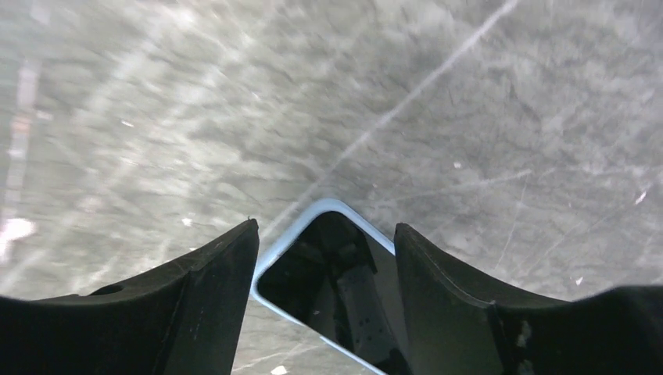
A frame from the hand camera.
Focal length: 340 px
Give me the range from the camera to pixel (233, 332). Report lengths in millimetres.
115 mm

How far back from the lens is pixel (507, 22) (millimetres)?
168 mm

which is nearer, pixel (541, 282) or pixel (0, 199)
Pixel (0, 199)

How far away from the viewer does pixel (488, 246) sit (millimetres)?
216 mm

